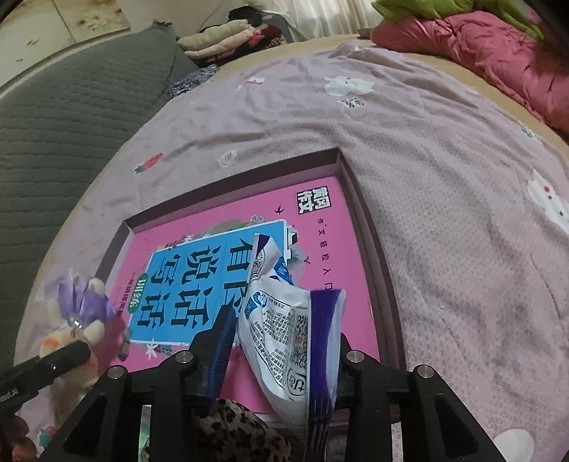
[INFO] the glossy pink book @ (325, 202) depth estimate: 215 millimetres
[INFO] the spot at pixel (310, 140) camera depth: 280 millimetres
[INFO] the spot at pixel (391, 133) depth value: 242 millimetres
